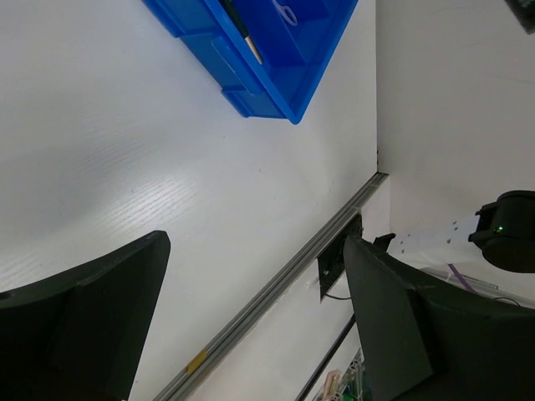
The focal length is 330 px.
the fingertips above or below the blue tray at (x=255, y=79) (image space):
below
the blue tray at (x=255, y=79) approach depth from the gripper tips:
22.7 cm
